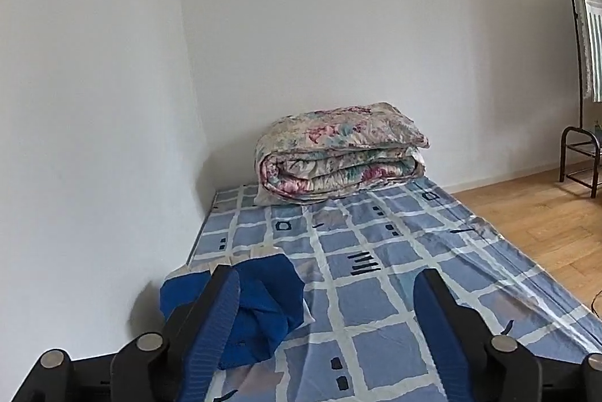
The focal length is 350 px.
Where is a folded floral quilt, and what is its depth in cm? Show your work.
Location: (339, 155)
Opposite edges: (255, 166), (427, 139)
Size in the image = sqrt((427 - 255)^2 + (166 - 139)^2) = 174 px
Real size ≈ 74.6 cm
Distance from the camera = focal length * real size / size in the image = 350 * 74.6 / 174 = 150.1 cm
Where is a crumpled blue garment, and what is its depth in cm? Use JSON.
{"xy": [265, 314], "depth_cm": 71.4}
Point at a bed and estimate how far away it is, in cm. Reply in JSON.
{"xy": [379, 394], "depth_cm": 57.9}
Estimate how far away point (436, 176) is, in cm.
212.5
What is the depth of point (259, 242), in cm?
123.9
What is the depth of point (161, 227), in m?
1.000
